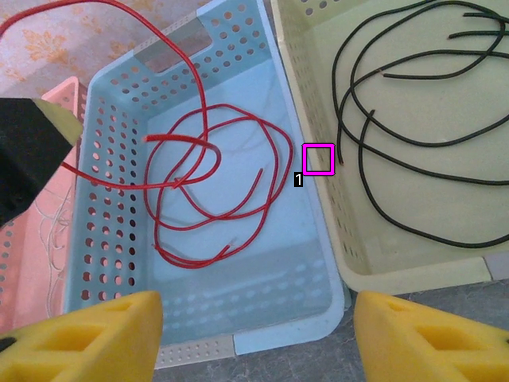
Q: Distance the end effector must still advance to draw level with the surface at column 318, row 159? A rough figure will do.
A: Something like 4 in.
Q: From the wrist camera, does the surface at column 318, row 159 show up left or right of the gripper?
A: right
